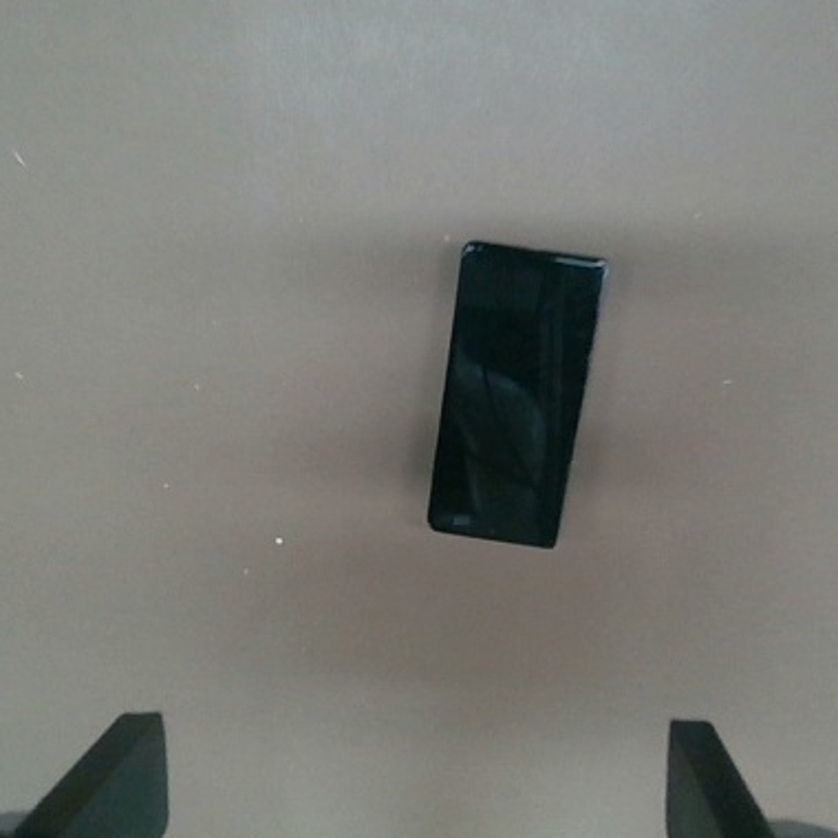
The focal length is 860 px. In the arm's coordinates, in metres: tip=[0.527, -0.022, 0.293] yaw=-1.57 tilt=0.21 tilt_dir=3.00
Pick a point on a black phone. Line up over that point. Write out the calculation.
Black phone: at (528, 303)
Where the gripper would land: (470, 366)
Error right in the image ≈ 0.029 m
Error up in the image ≈ 0.033 m
Image right, in the arm's axes = (cos(yaw), sin(yaw)) = (cos(-1.57), sin(-1.57)) = (0.001, -1.000)
Image up, in the arm's axes = (-sin(yaw), cos(yaw)) = (1.000, 0.001)
Move = error right · image right + error up · image up = 0.029 · (0.001, -1.000) + 0.033 · (1.000, 0.001) = (0.033, -0.029) m
Goal = tip + move = (0.527, -0.022) + (0.033, -0.029) = (0.560, -0.051) m
Distance to move = √(0.033² + (-0.029)²) = 0.044 m
Lined up to begin with (within 0.02 m)? 0.044 ≥ 0.02, so no
